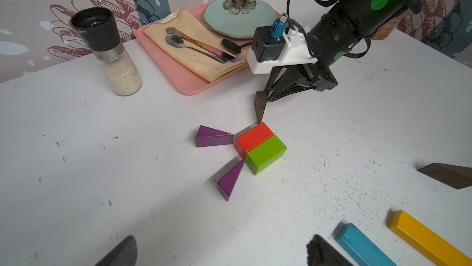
Using the camera on my hand, how far up or down is the pink tray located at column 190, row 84 from where I point?
Answer: up: 0.7 in
The gripper must shift which way to line up with the green brick, left or right?
Answer: right
In this picture, the pink tray is left of the gripper or right?
Answer: left
Along the line the hand is pointing, how far ahead of the fingertips does the green brick lie?
Answer: about 7.2 in
In the direction the gripper is pointing, how far off is the pink tray?
Answer: about 13.0 in
